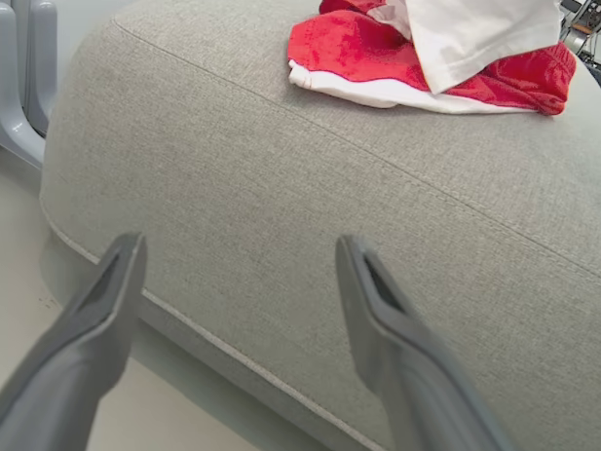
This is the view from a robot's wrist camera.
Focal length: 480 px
[request] Distance from camera to the point at [11, 236] minus distance to the point at [276, 292]: what is it? A rough figure will do. Don't use digits.
[reply] Twenty-one centimetres
[request] what depth is the point at [532, 367] at
A rough figure will do. Don't use digits.
[reply] Thirty-five centimetres
[request] Say the depth of the point at [272, 73]. A rough figure will do. Don't use digits.
[reply] Thirty-nine centimetres
[request] Give me the range from the camera to the point at [573, 234]. A rough figure will do. Don't use digits.
[reply] Thirty-five centimetres
[request] From where this photo was taken, how far away is the point at [333, 344]? A rough figure will do. Don't use digits.
[reply] Thirty-nine centimetres
[request] Give the depth of the point at [585, 216] relative to the camera. A rough figure will do. Don't use digits.
[reply] Thirty-six centimetres
